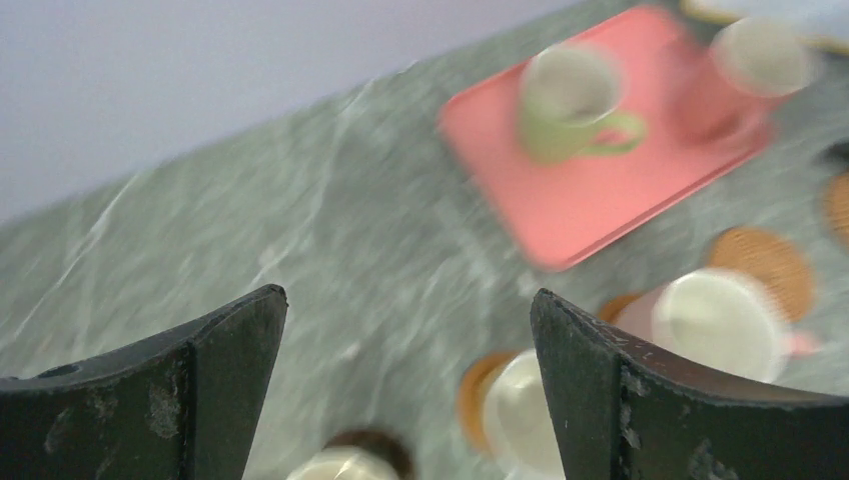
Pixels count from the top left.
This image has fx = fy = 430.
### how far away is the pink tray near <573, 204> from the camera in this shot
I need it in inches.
About 17.5 inches

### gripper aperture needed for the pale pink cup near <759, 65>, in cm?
About 7.8 centimetres

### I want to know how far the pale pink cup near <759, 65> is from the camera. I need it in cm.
About 41.3 centimetres

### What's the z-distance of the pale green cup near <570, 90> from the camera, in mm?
About 398 millimetres

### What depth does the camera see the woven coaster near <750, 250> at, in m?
About 0.424 metres

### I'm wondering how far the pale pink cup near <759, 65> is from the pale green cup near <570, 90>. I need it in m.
About 0.192 metres

